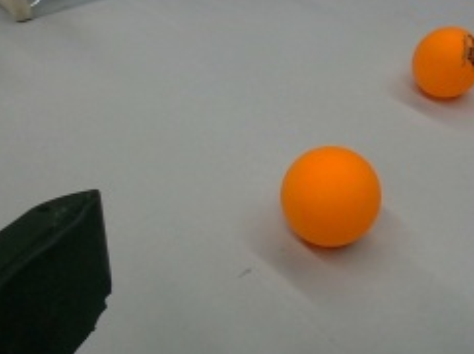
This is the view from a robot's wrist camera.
Q: What's the grasp width for the orange ball @ (330, 188)? (Unit: m)
A: About 0.04m, judging by the image.
